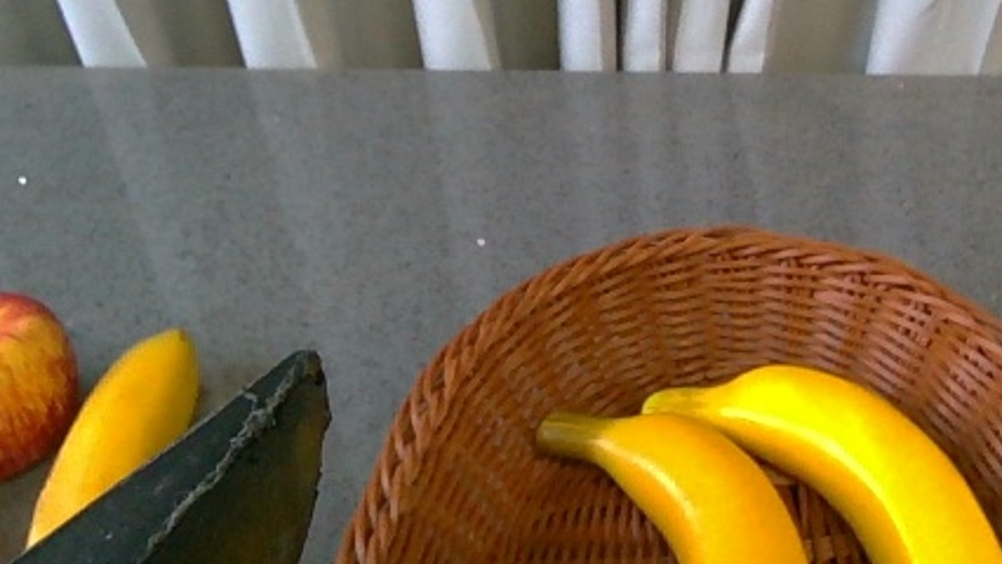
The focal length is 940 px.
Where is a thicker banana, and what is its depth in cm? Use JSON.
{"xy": [137, 410], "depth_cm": 36.2}
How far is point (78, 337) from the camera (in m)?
0.444
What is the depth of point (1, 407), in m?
0.360
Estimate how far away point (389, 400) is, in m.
0.409
